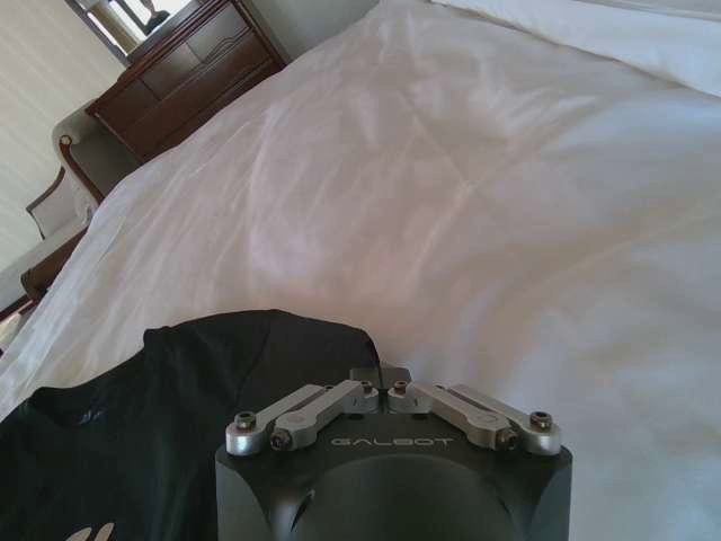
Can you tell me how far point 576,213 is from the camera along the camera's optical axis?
27.5 cm

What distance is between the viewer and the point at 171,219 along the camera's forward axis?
2.607 ft

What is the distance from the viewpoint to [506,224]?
300 mm

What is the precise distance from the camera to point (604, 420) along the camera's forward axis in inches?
7.56

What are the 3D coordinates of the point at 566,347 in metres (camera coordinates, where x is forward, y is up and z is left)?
(0.221, -0.037, -0.106)

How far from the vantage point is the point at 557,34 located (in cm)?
42.7

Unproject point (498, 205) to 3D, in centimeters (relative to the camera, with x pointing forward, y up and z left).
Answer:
(31.9, 5.0, -10.4)

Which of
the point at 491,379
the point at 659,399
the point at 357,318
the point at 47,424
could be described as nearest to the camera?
the point at 659,399

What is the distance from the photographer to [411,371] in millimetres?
260

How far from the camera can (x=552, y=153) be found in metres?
0.322

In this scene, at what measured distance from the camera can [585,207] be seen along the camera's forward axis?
274 mm

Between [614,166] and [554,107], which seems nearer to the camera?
[614,166]

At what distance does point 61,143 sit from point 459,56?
2.689 meters

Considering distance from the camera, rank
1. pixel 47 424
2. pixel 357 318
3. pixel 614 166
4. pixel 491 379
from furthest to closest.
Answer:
pixel 47 424
pixel 357 318
pixel 614 166
pixel 491 379

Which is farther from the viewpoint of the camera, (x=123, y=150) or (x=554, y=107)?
(x=123, y=150)

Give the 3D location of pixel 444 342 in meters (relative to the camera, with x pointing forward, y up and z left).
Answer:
(0.260, -0.040, -0.053)

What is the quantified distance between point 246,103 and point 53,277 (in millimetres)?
1044

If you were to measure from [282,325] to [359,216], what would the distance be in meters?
0.135

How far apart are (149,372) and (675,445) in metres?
0.429

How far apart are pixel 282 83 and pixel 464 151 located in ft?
2.725

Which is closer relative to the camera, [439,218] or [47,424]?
[439,218]

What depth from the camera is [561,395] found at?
207 mm

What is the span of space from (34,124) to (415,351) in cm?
379.8
